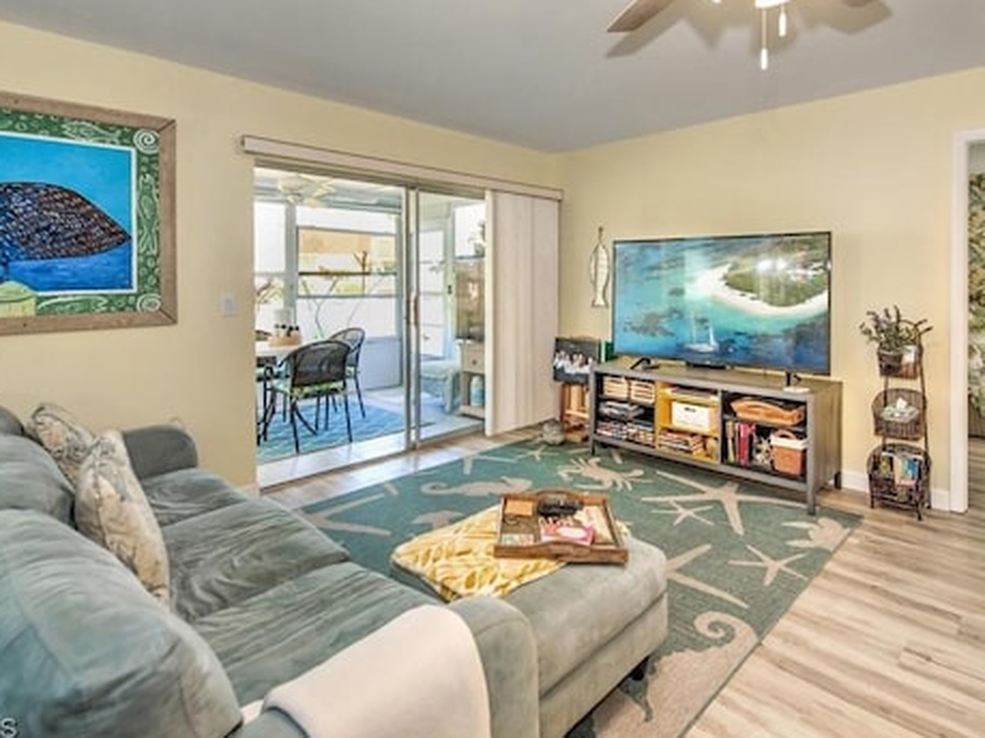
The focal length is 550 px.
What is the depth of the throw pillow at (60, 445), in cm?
200.4
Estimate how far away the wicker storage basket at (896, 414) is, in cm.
314.6
